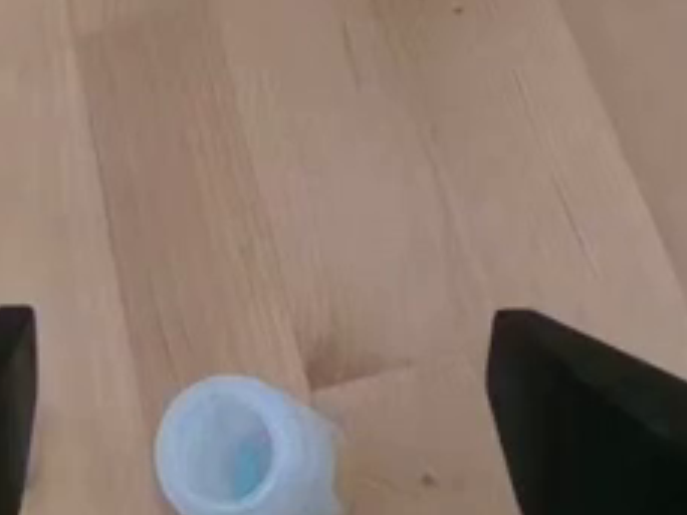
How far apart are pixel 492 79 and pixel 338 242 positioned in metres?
0.062

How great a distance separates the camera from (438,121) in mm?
277

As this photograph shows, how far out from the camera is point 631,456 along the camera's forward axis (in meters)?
0.086

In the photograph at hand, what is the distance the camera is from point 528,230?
0.869 feet

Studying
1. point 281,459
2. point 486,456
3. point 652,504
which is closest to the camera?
point 652,504

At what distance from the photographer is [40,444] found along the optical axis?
0.271 meters

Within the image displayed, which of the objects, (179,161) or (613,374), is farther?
(179,161)

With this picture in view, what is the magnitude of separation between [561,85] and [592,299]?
5.9 centimetres

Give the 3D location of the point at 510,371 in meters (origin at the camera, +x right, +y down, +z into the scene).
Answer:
(0.017, 0.012, 0.107)

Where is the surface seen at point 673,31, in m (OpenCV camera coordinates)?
(0.086, -0.061, 0.273)

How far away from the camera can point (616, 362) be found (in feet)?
0.318

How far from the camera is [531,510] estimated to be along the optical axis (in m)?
0.104

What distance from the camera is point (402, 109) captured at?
0.280 metres

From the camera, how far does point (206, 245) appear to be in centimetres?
27.9

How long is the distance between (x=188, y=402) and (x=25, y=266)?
0.357ft

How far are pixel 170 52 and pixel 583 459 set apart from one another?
233 mm

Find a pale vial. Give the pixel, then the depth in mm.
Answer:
(248, 462), 204 mm

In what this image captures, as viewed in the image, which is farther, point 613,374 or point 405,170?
point 405,170
